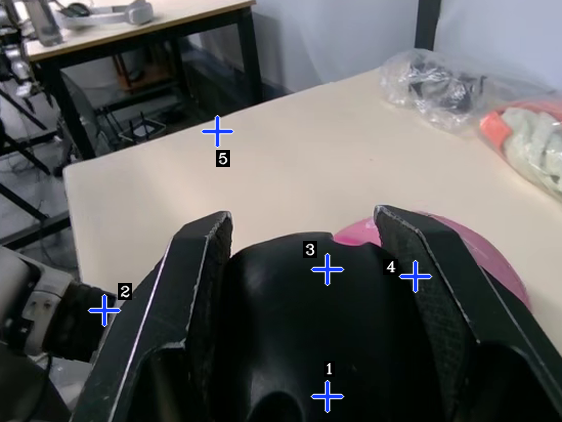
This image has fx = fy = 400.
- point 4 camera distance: 0.077 meters
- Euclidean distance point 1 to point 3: 0.024 meters
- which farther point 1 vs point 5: point 5
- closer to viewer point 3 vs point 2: point 3
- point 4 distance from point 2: 0.307 meters
